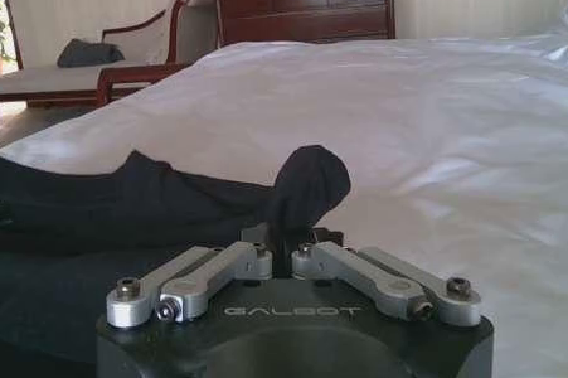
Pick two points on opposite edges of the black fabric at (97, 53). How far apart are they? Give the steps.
True size ≈ 46.3 cm
Endpoints: (61, 53), (121, 53)
Apparent size = 121 − 61 = 60 px
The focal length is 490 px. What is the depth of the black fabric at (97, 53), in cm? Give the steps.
Distance = focal length × true size ÷ apparent size = 490 × 46.3 ÷ 60 = 378.1 cm
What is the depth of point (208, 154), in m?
0.66
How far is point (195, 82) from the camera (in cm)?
117.8
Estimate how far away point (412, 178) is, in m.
0.54
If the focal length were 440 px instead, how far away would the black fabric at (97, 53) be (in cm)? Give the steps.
Distance = focal length × true size ÷ apparent size = 440 × 46.3 ÷ 60 = 339.5 cm
